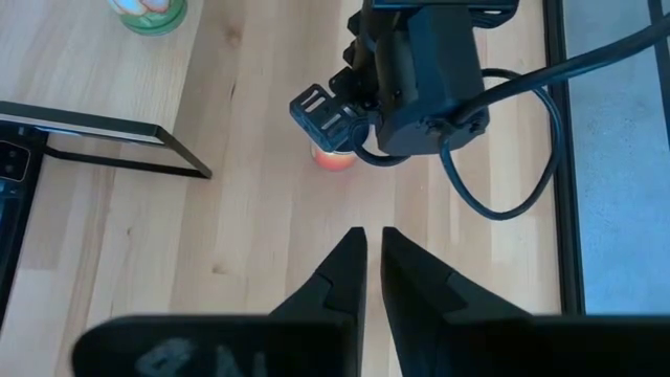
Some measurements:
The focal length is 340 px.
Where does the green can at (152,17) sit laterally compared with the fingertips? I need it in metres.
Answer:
Best guess: 0.179 metres to the left.
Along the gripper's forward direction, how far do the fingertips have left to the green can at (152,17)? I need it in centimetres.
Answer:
Looks like 25.2 centimetres.
